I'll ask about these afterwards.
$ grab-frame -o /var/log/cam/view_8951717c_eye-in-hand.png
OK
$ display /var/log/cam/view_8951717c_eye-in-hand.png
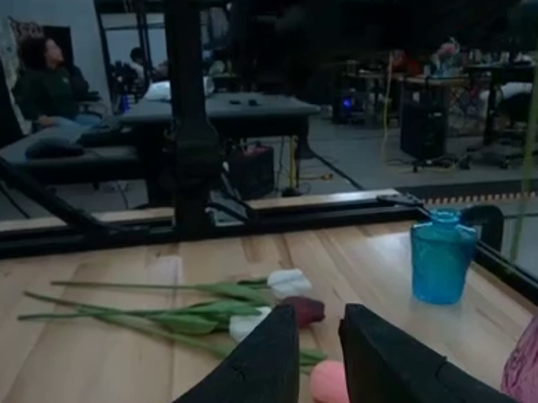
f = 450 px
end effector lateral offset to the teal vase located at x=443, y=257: Right by 6.2 in
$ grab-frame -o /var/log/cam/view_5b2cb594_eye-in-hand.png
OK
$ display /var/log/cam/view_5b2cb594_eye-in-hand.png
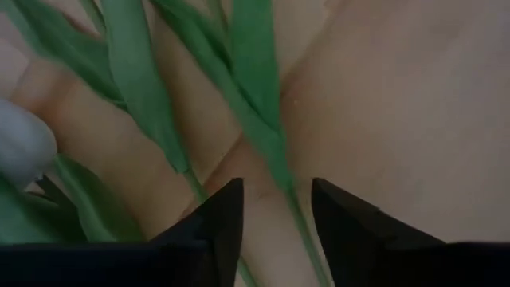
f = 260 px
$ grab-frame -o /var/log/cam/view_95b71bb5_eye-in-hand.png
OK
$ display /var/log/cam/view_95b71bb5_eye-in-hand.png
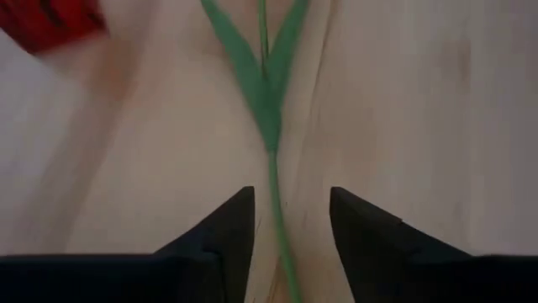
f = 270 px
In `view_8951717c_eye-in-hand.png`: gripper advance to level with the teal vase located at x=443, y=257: 13.4 in
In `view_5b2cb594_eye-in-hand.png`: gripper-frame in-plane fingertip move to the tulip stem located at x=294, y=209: Right by 0.3 in, down by 0.6 in
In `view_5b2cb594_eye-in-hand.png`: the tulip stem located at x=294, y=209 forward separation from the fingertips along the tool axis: 0.4 in
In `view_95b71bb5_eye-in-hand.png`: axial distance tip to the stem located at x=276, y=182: 1.8 in
